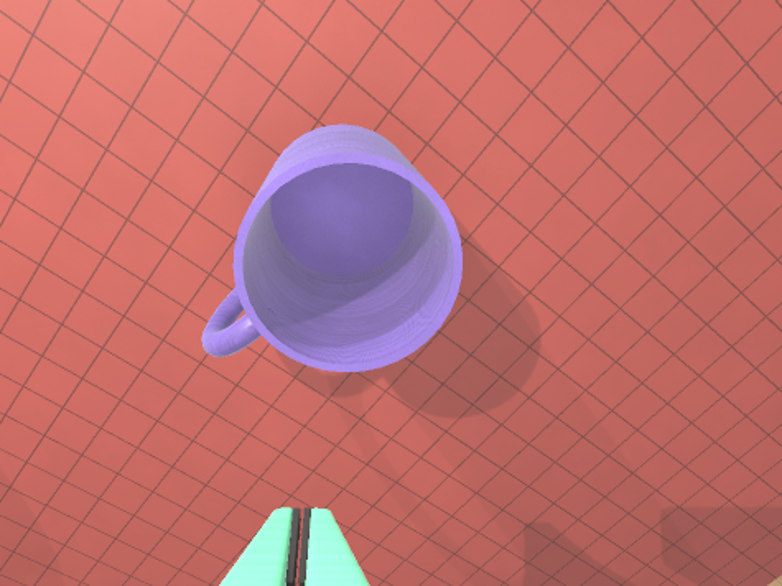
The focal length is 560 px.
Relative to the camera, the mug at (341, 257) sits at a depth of 0.284 m.
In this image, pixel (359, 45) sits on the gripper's right.
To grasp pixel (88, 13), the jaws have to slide left.
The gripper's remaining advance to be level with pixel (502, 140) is 0.197 m.
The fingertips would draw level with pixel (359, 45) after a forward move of 0.203 m.
